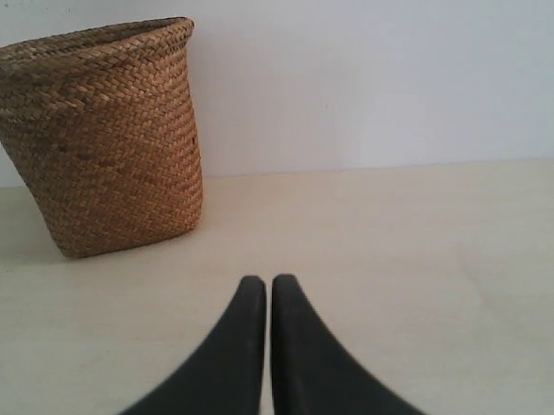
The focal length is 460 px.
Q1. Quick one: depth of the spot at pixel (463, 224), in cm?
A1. 53.1 cm

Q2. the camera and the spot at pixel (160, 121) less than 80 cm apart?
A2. yes

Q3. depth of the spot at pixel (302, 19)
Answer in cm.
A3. 59.9 cm

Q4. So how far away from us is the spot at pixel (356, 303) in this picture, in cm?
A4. 43.3 cm

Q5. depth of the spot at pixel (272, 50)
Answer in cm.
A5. 62.2 cm

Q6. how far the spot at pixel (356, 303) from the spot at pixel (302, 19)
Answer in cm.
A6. 37.5 cm

